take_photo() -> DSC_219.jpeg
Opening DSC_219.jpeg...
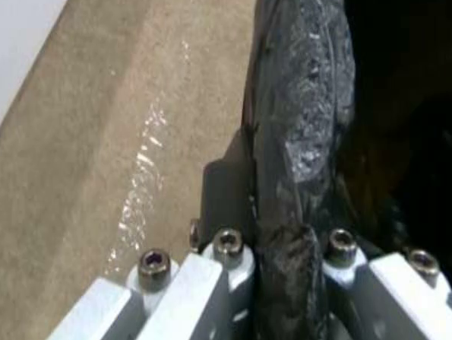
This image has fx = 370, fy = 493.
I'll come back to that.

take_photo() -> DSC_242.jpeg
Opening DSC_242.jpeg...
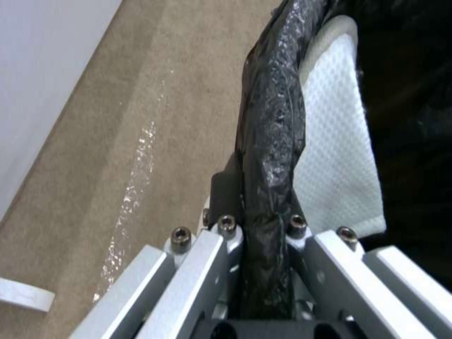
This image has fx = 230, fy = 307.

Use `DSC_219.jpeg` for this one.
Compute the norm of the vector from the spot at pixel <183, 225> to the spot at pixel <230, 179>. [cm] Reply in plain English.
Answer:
The direct distance between the spot at pixel <183, 225> and the spot at pixel <230, 179> works out to 44.2 cm.
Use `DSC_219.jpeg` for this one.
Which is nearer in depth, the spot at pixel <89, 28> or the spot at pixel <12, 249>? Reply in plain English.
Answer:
Out of the spot at pixel <89, 28> and the spot at pixel <12, 249>, closest to the camera is the spot at pixel <12, 249>.
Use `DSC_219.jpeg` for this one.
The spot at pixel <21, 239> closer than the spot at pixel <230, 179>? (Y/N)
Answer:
N
